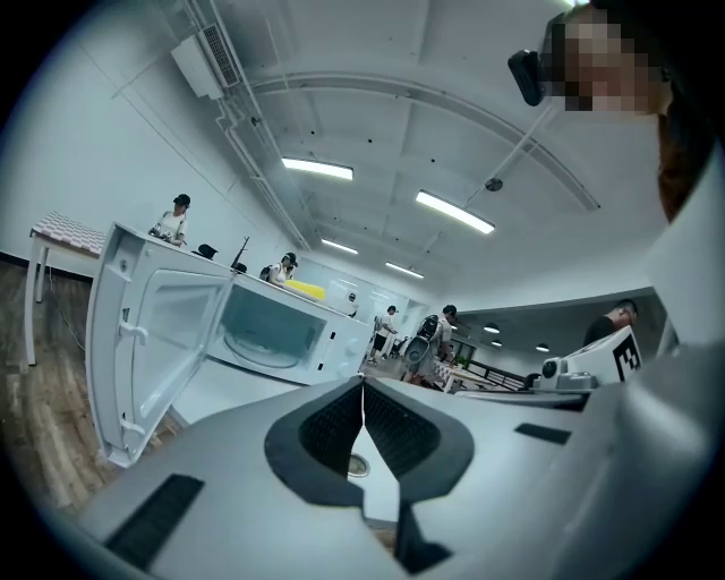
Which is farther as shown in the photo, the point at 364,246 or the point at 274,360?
the point at 364,246

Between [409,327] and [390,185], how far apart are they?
13.039ft

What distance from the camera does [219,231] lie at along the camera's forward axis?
274.7cm

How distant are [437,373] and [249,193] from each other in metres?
5.136

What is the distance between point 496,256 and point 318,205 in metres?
4.785

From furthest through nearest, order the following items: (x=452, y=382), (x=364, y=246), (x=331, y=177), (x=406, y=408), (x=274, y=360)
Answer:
(x=364, y=246), (x=331, y=177), (x=452, y=382), (x=274, y=360), (x=406, y=408)

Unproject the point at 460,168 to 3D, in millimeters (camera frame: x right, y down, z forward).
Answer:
(1580, -1980, 2154)

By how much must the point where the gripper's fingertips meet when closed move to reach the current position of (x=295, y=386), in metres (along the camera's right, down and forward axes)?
(-0.204, 0.228, 0.336)

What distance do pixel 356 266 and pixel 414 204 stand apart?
9.025 feet

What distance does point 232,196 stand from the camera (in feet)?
8.945

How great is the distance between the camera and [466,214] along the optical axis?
2115 millimetres

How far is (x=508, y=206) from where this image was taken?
224.2 cm

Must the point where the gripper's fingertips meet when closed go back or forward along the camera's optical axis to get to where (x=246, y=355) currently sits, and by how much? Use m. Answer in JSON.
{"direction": "forward", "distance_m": 0.282}

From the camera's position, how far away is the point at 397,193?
323.2 centimetres

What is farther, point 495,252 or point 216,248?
point 495,252

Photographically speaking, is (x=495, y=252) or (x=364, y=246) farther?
(x=364, y=246)

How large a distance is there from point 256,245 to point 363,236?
3.144m

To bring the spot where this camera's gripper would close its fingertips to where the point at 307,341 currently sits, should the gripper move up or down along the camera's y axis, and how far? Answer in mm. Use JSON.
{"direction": "down", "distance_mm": 129}

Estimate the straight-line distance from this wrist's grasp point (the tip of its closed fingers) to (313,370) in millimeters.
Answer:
428

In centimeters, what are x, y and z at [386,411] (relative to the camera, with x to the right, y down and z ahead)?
(1.4, 6.6, 8.2)

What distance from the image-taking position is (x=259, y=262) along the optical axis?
4.328 metres

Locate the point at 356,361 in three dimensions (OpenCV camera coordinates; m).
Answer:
(-0.016, 0.210, 0.488)

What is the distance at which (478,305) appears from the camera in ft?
11.854

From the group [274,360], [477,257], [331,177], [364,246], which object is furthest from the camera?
[364,246]

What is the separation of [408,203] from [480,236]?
1792mm

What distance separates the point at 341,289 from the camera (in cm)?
526.6

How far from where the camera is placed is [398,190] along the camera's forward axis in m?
3.164
